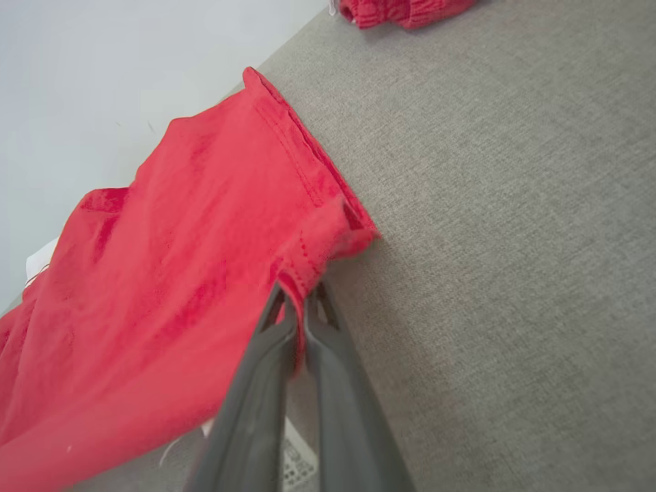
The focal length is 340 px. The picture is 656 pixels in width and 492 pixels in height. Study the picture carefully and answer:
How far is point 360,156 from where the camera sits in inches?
7.09

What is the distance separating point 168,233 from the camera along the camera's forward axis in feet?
0.753

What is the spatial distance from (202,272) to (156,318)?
1.56 inches

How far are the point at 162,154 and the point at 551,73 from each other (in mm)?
288

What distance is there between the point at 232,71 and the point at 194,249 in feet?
1.426

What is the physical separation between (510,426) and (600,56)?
0.494 ft

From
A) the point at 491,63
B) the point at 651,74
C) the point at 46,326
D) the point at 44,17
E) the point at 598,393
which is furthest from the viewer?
the point at 44,17

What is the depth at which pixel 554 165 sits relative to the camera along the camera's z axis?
0.127m

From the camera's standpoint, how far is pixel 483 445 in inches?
4.00

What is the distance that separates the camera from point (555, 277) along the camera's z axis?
0.359ft

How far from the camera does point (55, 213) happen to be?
612 mm

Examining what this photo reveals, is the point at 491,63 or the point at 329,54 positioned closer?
the point at 491,63

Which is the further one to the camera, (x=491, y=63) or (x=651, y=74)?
(x=491, y=63)

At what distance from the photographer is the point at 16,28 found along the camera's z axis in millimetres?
418

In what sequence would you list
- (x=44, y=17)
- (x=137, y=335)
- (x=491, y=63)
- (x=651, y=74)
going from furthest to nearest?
(x=44, y=17), (x=137, y=335), (x=491, y=63), (x=651, y=74)

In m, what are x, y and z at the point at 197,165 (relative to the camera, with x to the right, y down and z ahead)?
(-0.103, -0.064, 0.260)

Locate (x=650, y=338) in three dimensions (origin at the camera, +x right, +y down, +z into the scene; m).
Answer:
(0.087, 0.025, 0.091)

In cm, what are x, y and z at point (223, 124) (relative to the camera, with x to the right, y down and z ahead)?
(-8.7, -10.1, 27.5)

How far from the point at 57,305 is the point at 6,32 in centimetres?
44.1

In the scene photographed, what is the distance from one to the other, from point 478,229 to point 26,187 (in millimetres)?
746

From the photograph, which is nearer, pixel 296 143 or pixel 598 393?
pixel 598 393

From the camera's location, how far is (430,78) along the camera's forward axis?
0.184 metres

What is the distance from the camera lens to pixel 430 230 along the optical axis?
5.46 inches
